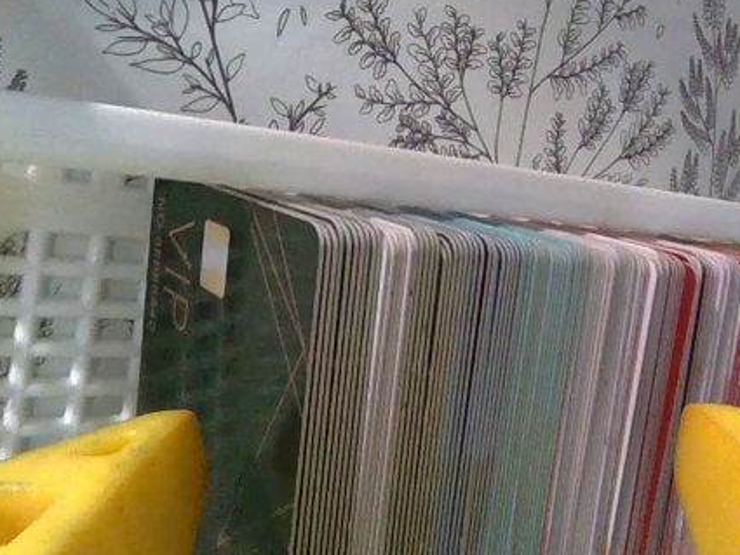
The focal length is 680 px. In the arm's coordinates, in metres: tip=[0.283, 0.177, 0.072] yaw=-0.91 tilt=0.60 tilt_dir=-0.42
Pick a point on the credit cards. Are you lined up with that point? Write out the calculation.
Credit cards: at (603, 357)
Spot straight below the gripper: (428, 429)
Gap right in the picture ≈ 0.033 m
Gap up in the picture ≈ 0.003 m
Picture right, in the arm's axes = (cos(yaw), sin(yaw)) = (cos(-0.91), sin(-0.91)) = (0.614, -0.790)
Picture up, in the arm's axes = (-sin(yaw), cos(yaw)) = (0.790, 0.614)
Move = gap right × picture right + gap up × picture up = 0.033 × (0.614, -0.790) + 0.003 × (0.790, 0.614) = (0.023, -0.024) m
Goal = tip + move = (0.283, 0.177) + (0.023, -0.024) = (0.306, 0.153) m
Distance to move = √(0.023² + (-0.024)²) = 0.033 m
Lined up (within 0.02 m)? 0.033 ≥ 0.02, so no
